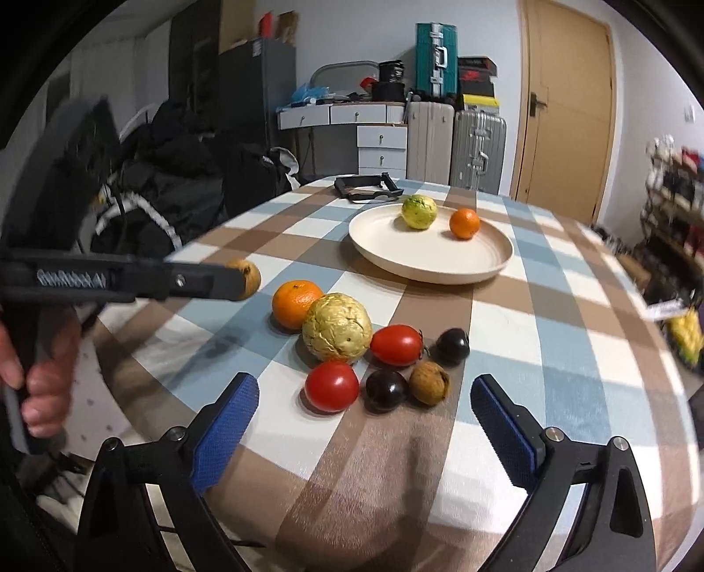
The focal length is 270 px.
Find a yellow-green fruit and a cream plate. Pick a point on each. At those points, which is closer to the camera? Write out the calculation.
Yellow-green fruit: at (338, 332), depth ~ 15.7 cm
Cream plate: at (431, 255), depth ~ 30.3 cm
Comparison: 15.7 < 30.3
Closer: yellow-green fruit
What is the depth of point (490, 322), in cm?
21.9
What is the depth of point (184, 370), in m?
0.174
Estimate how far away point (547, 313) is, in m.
0.227
